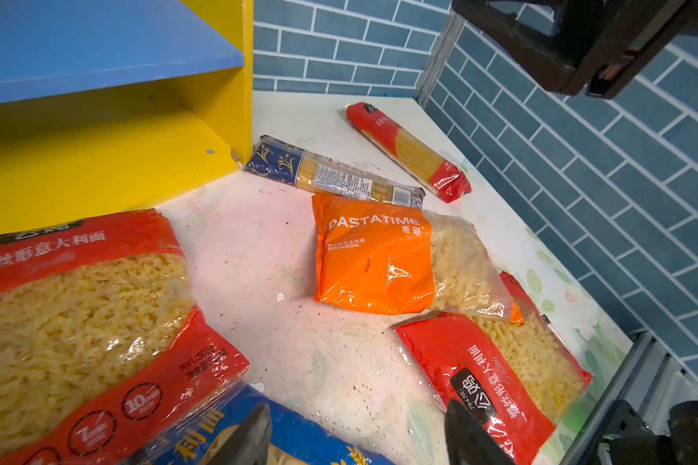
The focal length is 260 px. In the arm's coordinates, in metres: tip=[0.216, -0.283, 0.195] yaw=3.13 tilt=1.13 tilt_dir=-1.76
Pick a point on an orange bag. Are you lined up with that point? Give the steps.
Orange bag: pixel (401, 260)
Going straight down, the gripper lands at: (286, 444)
Error right in the image: about 0.117 m
Error up in the image: about 0.182 m
Image right, in the arm's axes = (cos(yaw), sin(yaw)) = (cos(3.13), sin(3.13)) = (-1.000, 0.012)
Image up, in the arm's axes = (-sin(yaw), cos(yaw)) = (-0.012, -1.000)
Move = error right * image right + error up * image up = 0.117 * (-1.000, 0.012) + 0.182 * (-0.012, -1.000) = (-0.119, -0.181) m
New position = tip + move = (0.216, -0.283) + (-0.119, -0.181) = (0.097, -0.464) m
Distance to move = sqrt((-0.119)^2 + (-0.181)^2) = 0.217 m
Lined up (within 0.02 m)? 0.217 >= 0.02, so no
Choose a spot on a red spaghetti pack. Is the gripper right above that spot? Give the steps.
Red spaghetti pack: pixel (459, 359)
Going straight down, the gripper lands at: (286, 444)
Error right in the image: about 0.181 m
Error up in the image: about 0.076 m
Image right, in the arm's axes = (cos(yaw), sin(yaw)) = (cos(3.13), sin(3.13)) = (-1.000, 0.012)
Image up, in the arm's axes = (-sin(yaw), cos(yaw)) = (-0.012, -1.000)
Move = error right * image right + error up * image up = 0.181 * (-1.000, 0.012) + 0.076 * (-0.012, -1.000) = (-0.182, -0.074) m
New position = tip + move = (0.216, -0.283) + (-0.182, -0.074) = (0.034, -0.357) m
Distance to move = sqrt((-0.182)^2 + (-0.074)^2) = 0.196 m
Lined up (within 0.02 m)? 0.196 >= 0.02, so no
